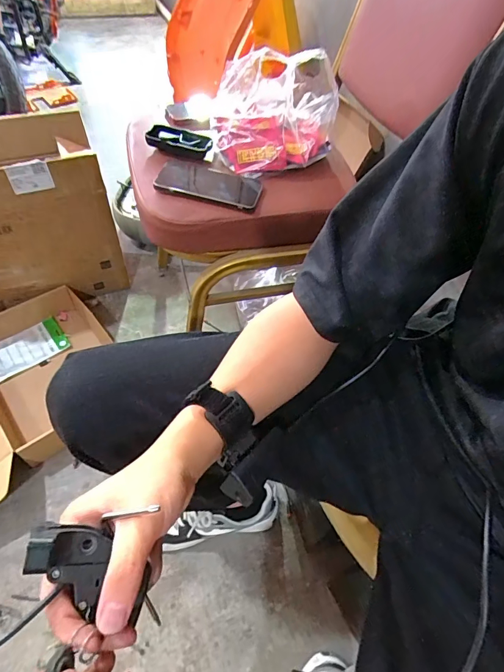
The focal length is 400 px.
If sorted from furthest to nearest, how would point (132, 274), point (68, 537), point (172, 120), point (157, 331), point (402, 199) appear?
1. point (132, 274)
2. point (157, 331)
3. point (172, 120)
4. point (402, 199)
5. point (68, 537)

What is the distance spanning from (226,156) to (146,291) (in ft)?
1.94

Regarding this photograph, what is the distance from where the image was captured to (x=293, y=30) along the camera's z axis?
1323 millimetres

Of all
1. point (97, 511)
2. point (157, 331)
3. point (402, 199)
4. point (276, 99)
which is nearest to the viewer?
point (97, 511)

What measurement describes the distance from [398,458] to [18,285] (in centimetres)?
95.2

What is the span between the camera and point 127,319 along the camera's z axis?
1.10 m

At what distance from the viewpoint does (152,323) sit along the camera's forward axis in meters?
1.09

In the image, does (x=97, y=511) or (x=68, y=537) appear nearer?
(x=68, y=537)

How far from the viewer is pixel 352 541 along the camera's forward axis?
511 mm

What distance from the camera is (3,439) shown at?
773 millimetres

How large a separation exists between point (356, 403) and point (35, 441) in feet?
2.11

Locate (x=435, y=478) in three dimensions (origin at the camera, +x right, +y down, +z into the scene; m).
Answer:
(0.182, 0.142, 0.393)

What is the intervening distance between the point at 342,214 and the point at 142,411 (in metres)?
0.26

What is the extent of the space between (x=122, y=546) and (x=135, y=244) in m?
1.17

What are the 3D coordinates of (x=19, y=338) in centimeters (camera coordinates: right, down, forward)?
(-59.5, 0.7, 101.1)

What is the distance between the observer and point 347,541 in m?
0.52

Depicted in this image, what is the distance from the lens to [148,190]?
63.2 centimetres

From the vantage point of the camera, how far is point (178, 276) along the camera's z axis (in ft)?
3.95

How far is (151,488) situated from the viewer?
261 millimetres

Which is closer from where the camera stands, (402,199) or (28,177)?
(402,199)

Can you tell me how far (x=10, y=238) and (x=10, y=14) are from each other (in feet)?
3.74

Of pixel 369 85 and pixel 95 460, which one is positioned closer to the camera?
pixel 95 460

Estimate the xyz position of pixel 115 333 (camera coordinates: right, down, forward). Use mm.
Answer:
(-361, -6, 1045)
